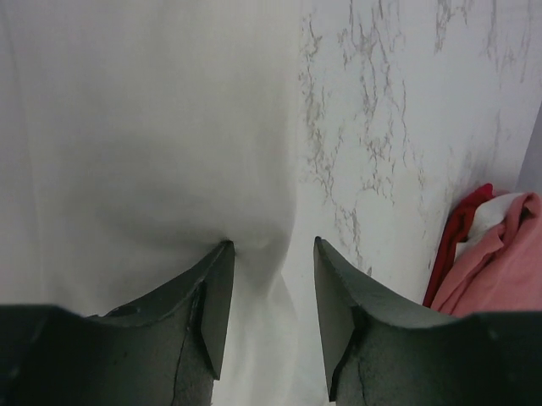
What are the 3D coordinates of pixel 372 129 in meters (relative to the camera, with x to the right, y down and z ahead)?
(0.066, -0.051, 0.226)

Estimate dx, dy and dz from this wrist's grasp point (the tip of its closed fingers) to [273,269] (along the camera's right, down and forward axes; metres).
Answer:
(0.000, 0.018, 0.038)

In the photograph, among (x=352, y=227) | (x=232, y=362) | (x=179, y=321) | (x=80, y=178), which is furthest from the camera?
(x=352, y=227)

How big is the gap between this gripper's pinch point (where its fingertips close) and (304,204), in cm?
5.8

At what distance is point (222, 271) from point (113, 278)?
4.7cm

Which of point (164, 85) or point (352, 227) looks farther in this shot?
point (352, 227)

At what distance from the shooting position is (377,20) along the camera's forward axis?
199mm

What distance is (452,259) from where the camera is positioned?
0.365 meters

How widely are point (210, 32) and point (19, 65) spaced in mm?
63

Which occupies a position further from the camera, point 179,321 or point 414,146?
point 414,146

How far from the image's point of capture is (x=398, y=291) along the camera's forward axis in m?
0.332

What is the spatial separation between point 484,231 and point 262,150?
29.6 cm

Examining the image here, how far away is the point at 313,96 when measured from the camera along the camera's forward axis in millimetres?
181

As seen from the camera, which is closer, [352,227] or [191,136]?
[191,136]

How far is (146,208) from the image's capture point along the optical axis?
12.6 centimetres

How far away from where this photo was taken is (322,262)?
4.61 inches

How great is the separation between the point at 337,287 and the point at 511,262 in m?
0.336

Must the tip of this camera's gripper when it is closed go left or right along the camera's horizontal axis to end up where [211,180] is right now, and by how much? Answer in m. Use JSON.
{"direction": "left", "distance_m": 0.026}

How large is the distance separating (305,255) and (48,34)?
16.8 centimetres

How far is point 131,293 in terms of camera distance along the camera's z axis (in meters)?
0.135

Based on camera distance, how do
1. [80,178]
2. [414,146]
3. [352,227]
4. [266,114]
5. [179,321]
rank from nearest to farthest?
[179,321]
[80,178]
[266,114]
[352,227]
[414,146]

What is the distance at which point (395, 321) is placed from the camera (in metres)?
0.061

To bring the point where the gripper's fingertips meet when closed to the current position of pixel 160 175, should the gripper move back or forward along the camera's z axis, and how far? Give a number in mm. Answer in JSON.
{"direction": "back", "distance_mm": 23}

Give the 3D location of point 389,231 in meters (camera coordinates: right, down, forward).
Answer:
(0.097, 0.023, 0.284)

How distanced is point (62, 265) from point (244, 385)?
14.1cm

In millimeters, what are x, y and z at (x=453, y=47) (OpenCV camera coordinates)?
(146, -129, 269)

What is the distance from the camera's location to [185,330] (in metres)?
0.071
